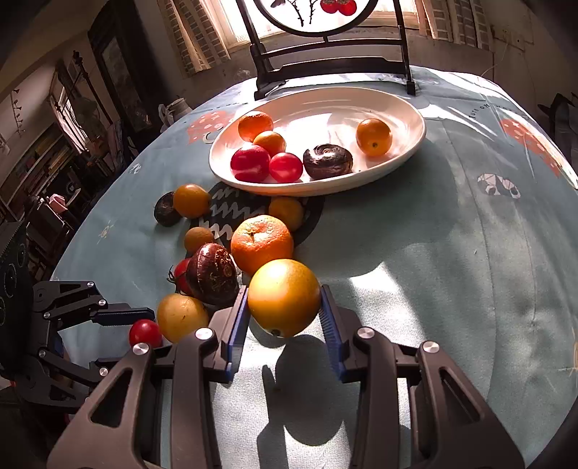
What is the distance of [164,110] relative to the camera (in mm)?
982

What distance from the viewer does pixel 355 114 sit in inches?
10.74

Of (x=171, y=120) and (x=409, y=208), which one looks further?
(x=171, y=120)

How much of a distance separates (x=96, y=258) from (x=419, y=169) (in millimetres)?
445

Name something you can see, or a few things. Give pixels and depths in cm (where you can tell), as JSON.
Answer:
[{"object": "white plate", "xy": [404, 152]}, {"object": "large yellow-orange fruit", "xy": [284, 296], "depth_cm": 9.8}]

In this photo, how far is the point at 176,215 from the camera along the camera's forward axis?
0.770ft

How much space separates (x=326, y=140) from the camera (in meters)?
0.244

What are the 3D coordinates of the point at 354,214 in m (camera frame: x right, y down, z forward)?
(0.054, -0.016, 0.171)

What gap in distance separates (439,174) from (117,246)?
40.4 centimetres

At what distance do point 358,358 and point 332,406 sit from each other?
5.5 cm

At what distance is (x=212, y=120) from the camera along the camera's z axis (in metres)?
0.415

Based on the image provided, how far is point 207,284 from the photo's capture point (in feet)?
0.436

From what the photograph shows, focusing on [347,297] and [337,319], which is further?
[347,297]

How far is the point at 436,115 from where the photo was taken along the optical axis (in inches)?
9.06

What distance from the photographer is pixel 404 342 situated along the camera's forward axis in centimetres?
10.3

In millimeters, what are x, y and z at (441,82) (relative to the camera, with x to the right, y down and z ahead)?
(361, -355, 326)

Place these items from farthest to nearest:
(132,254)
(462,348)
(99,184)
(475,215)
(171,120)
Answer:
(99,184) → (171,120) → (132,254) → (475,215) → (462,348)

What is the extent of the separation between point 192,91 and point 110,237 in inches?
55.61
